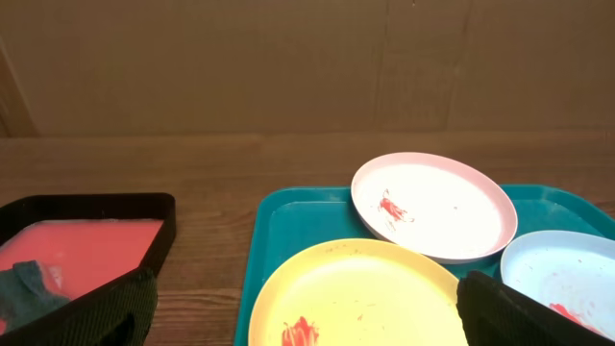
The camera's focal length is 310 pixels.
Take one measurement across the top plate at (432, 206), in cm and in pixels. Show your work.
Real size ≈ 18.3 cm
Edges: (356, 173), (511, 238)
Size in the image = √((511 - 356)² + (238 - 173)²) = 168 px
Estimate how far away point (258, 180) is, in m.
0.464
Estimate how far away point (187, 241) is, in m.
0.351
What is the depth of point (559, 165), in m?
0.502
